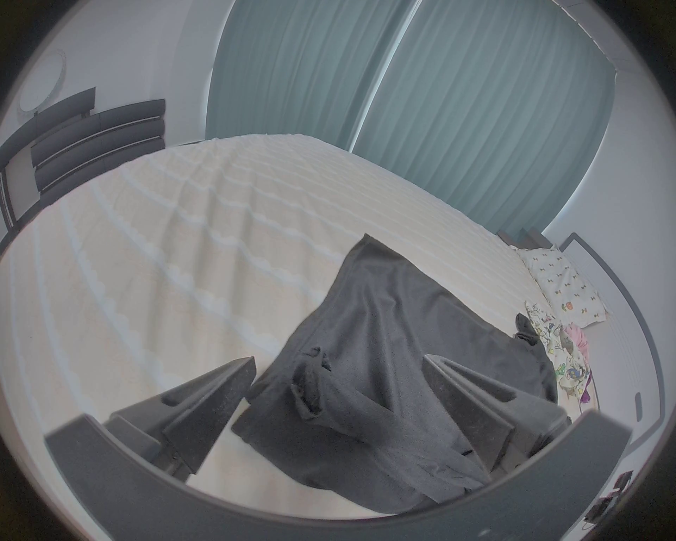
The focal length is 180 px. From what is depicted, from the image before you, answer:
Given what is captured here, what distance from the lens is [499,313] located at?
32.5cm

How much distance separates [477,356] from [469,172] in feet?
4.716

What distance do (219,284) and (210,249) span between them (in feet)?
0.176

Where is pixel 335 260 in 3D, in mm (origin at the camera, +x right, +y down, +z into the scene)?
(-3, -14, 254)

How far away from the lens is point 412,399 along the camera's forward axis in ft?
0.475

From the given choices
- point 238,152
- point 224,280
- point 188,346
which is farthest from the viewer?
point 238,152

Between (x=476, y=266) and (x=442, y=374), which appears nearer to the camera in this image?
(x=442, y=374)

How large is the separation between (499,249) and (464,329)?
0.882m

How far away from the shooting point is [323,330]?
0.169m

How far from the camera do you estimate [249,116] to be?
1244mm

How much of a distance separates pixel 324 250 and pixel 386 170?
2.981ft

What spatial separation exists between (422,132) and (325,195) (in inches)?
46.58

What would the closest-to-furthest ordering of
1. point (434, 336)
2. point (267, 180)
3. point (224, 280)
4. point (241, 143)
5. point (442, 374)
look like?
point (442, 374) < point (224, 280) < point (434, 336) < point (267, 180) < point (241, 143)

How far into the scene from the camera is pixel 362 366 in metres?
0.154

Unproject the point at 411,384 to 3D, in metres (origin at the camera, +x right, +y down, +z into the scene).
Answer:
(0.073, 0.113, 0.155)

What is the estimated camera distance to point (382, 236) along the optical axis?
1.146 feet

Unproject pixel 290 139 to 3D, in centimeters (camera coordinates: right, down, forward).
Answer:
(-22.9, -63.8, 75.6)

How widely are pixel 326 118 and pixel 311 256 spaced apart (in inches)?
56.29

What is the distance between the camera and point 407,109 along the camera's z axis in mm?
947

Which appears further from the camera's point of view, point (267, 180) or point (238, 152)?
point (238, 152)

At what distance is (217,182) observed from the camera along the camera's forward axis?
0.288 metres

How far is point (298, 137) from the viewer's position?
837 mm

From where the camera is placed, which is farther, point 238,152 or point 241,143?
point 241,143
